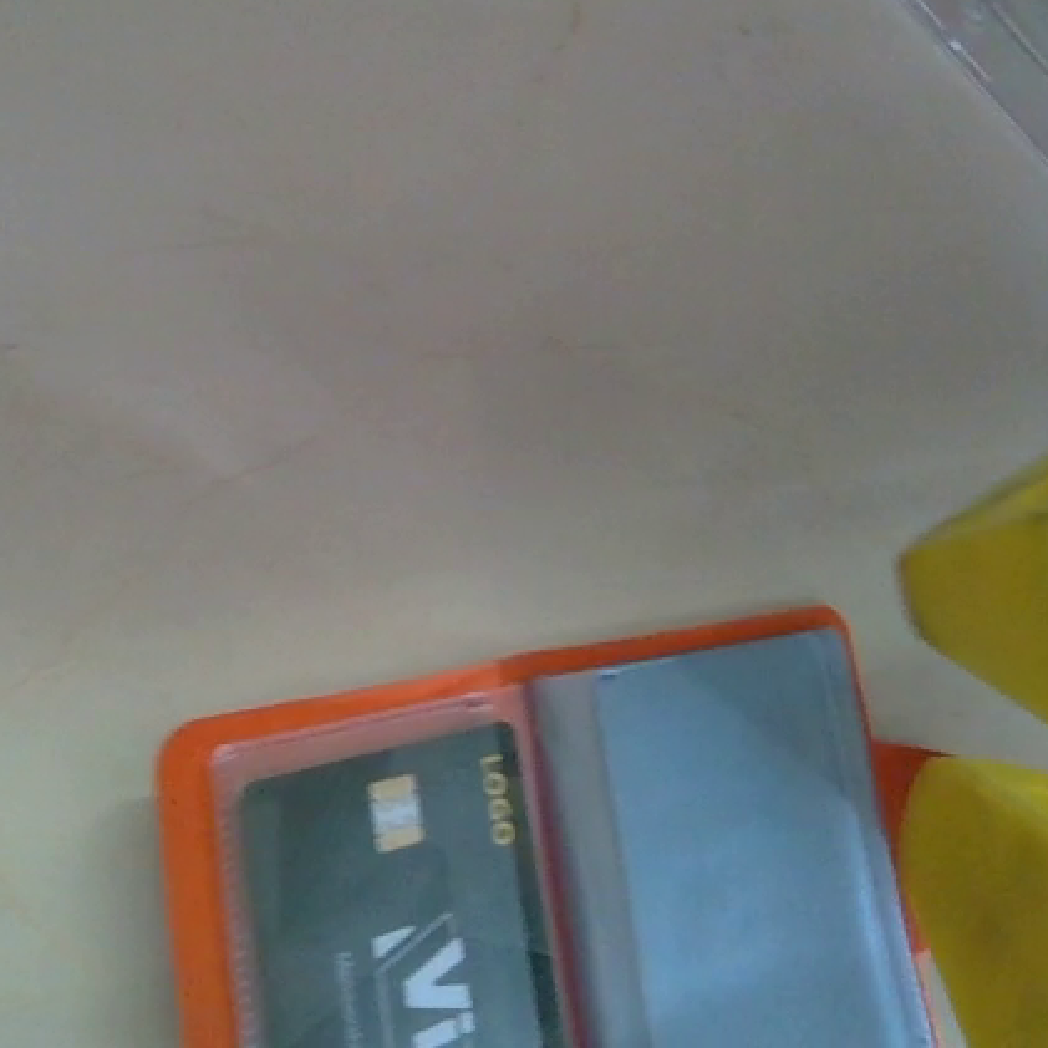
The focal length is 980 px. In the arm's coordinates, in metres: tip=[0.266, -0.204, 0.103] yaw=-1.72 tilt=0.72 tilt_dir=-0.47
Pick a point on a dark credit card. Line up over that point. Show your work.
Dark credit card: at (389, 872)
Where the gripper would land: (295, 758)
Error right in the picture ~ 0.016 m
Error up in the picture ~ -0.019 m
Picture right, in the arm's axes = (cos(yaw), sin(yaw)) = (cos(-1.72), sin(-1.72)) = (-0.149, -0.989)
Picture up, in the arm's axes = (-sin(yaw), cos(yaw)) = (0.989, -0.149)
Move = error right * picture right + error up * picture up = 0.016 * (-0.149, -0.989) + (-0.019) * (0.989, -0.149) = (-0.021, -0.013) m
Target = tip + move = (0.266, -0.204) + (-0.021, -0.013) = (0.245, -0.217) m
Distance to move = sqrt((-0.021)**2 + (-0.013)**2) = 0.025 m
Already lined up (within 0.02 m)? 0.025 >= 0.02, so no
